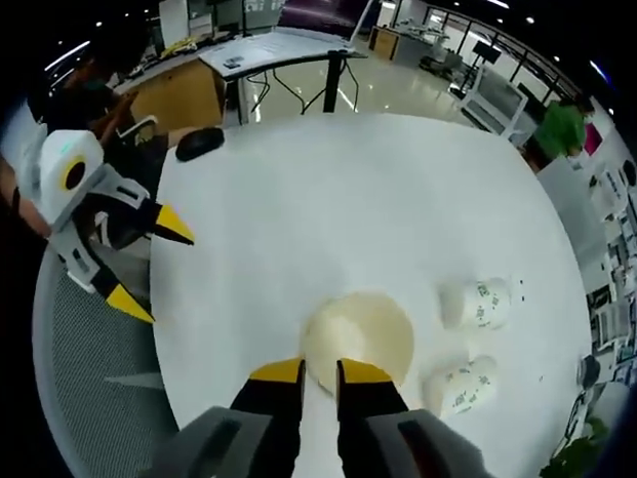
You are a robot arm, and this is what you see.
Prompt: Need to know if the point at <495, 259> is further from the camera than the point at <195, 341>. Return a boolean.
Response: true

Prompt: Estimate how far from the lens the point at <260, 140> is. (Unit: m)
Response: 0.368 m

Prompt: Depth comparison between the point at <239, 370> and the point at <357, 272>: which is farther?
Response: the point at <357, 272>

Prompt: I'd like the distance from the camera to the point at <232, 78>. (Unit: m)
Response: 0.254 m

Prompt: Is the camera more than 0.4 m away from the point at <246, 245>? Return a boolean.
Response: false

